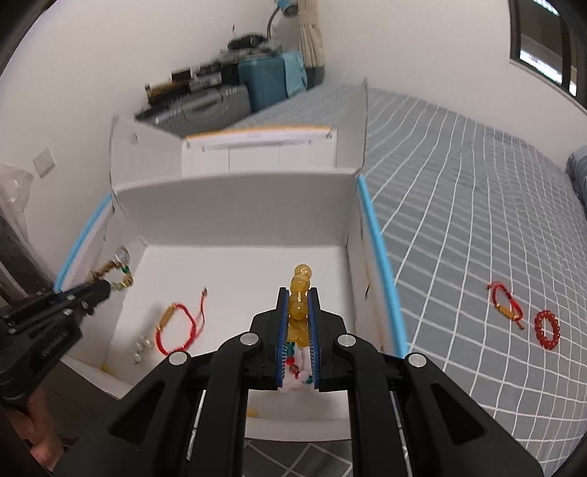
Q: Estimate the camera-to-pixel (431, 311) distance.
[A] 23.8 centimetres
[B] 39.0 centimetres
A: A
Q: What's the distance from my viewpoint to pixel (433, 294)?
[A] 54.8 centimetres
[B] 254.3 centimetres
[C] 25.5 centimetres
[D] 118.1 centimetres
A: C
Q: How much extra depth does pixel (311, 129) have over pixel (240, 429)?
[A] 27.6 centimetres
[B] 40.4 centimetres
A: B
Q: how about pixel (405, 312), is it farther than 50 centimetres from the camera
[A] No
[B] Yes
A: A
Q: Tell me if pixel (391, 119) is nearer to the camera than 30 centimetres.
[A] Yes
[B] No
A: B
